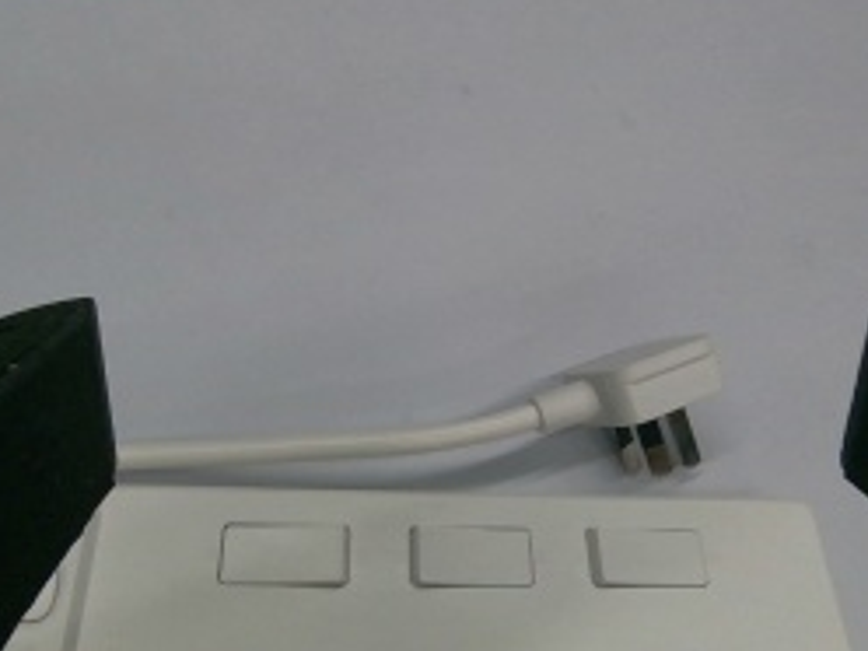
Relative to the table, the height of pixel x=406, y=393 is 0.0 cm.
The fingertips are 11.3 cm off the table.
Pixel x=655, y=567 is 2.7 cm above the table.
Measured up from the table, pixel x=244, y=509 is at 2.5 cm.
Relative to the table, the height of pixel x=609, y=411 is 2.5 cm.
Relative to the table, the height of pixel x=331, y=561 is 2.6 cm.
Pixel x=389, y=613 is 2.5 cm above the table.
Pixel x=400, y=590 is 2.6 cm above the table.
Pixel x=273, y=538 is 2.6 cm above the table.
